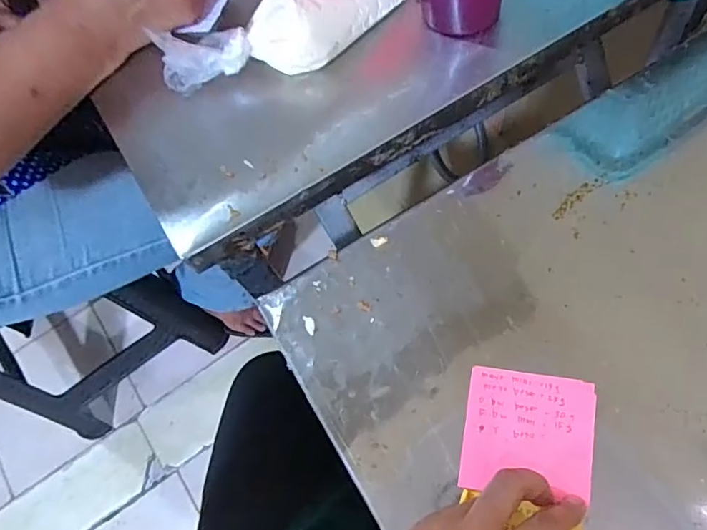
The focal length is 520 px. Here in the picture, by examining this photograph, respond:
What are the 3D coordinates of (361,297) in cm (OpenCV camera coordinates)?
(0.8, 2.5, 37.5)

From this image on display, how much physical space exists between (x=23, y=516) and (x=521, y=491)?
1139 millimetres

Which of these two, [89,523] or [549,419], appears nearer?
[549,419]

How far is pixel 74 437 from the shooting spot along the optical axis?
3.609 ft

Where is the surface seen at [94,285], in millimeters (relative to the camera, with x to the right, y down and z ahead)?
(-313, 30, 679)

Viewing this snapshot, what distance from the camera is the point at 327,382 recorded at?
0.355 metres

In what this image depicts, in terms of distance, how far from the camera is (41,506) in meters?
1.048

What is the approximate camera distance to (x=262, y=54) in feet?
1.351

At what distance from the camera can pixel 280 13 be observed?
390 mm

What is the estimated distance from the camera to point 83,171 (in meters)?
0.652

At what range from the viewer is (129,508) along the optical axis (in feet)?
3.369

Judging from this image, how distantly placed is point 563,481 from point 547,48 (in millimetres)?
314

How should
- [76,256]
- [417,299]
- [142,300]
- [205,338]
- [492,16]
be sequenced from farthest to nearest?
[205,338], [142,300], [76,256], [492,16], [417,299]

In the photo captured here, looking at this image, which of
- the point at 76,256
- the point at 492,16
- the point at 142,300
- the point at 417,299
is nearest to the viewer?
the point at 417,299

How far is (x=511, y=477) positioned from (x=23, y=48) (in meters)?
0.415

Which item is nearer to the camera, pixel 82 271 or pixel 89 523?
pixel 82 271

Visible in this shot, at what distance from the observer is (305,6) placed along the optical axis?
386 mm

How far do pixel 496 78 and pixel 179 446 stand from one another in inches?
37.35

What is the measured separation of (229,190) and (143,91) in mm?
122

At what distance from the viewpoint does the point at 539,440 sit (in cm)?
30.4

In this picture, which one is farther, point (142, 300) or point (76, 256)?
point (142, 300)

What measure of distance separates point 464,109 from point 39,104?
12.11 inches

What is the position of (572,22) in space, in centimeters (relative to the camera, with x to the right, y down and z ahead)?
(16.8, -18.2, 39.9)
